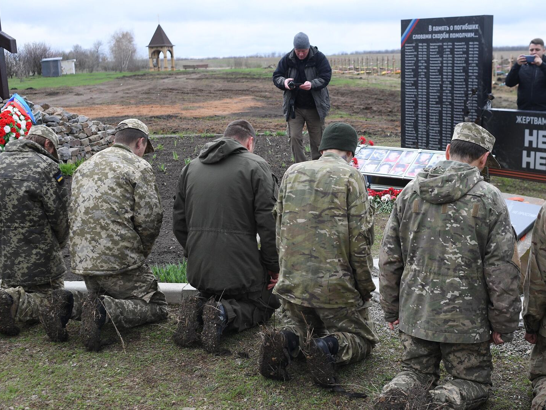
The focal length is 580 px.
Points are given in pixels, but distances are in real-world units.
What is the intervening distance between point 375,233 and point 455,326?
406 centimetres

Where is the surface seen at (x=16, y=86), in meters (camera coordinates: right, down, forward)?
(-13.42, -6.21, 31.27)

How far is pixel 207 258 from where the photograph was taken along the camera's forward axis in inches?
159

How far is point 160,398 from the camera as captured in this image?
3.44 m

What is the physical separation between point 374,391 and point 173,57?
53403 mm

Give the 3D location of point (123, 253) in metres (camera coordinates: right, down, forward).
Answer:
(-1.07, 0.35, 4.23)

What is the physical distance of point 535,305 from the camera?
2.98m

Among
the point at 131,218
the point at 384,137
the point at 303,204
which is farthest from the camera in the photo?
the point at 384,137

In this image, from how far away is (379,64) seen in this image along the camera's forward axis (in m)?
55.9

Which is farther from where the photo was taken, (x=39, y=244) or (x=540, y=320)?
(x=39, y=244)

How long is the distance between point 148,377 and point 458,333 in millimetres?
1932

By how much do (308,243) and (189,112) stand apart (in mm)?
18703

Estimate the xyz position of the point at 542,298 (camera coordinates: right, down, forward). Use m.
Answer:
(1.40, 0.49, 2.96)

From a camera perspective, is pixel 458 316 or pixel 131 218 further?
pixel 131 218

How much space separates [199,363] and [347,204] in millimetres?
1449

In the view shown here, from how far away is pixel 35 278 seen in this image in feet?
15.0

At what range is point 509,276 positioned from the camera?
2.91 m

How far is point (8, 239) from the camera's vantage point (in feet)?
14.8

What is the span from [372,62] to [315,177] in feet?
182

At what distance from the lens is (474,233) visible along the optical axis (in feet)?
9.63

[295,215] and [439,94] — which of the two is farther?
[439,94]

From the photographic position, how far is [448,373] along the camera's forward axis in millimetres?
3519

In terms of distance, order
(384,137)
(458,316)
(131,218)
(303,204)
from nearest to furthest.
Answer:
(458,316) < (303,204) < (131,218) < (384,137)
